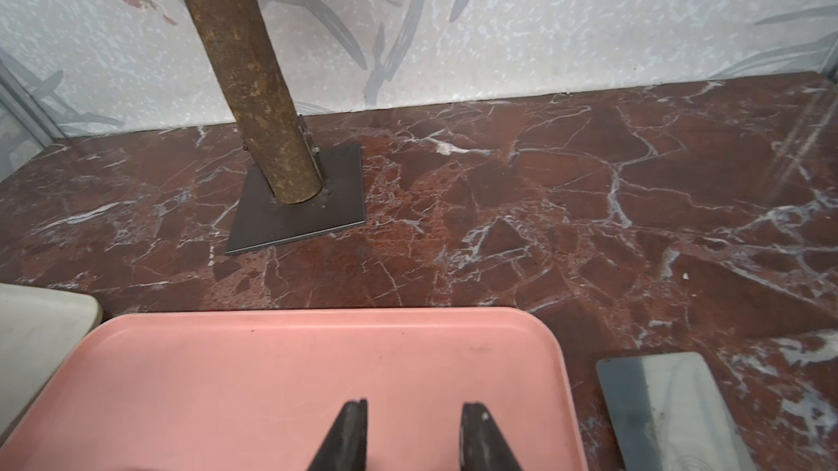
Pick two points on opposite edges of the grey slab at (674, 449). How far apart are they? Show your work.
Physical size ≈ 6.5 cm
Opposite edges: (625, 465), (738, 430)
Size in pixels = sqrt((738 - 625)^2 + (465 - 430)^2) = 118 px
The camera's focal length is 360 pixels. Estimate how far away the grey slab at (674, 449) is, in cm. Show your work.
Depth = focal length * physical size / size in pixels = 360 * 6.5 / 118 = 19.8 cm
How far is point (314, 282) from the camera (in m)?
0.32
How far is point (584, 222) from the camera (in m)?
0.33
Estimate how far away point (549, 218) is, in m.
0.34
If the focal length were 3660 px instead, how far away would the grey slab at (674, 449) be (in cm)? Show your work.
Depth = focal length * physical size / size in pixels = 3660 * 6.5 / 118 = 201.6 cm
